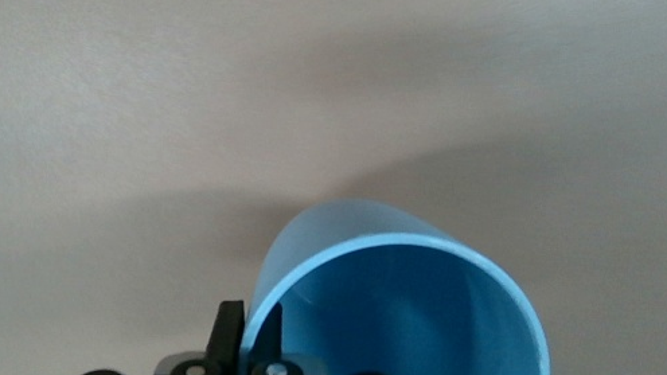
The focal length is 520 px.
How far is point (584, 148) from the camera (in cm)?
25.9
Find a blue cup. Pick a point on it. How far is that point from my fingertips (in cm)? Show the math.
Where the fingertips would meet: pixel (248, 353), depth ≈ 16.4 cm
Blue cup: pixel (412, 334), depth ≈ 20.2 cm
Ahead = object depth - fingertip depth = 20.2 - 16.4 = 3.8 cm
Right of the fingertips ≈ 6.1 cm
Down from the fingertips ≈ 0.7 cm
Straight-line distance = √(ahead² + right² + down²) = √(3.8² + 6.1² + 0.7²) = 7.2 cm
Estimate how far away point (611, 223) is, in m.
0.265
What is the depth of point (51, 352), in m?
0.274
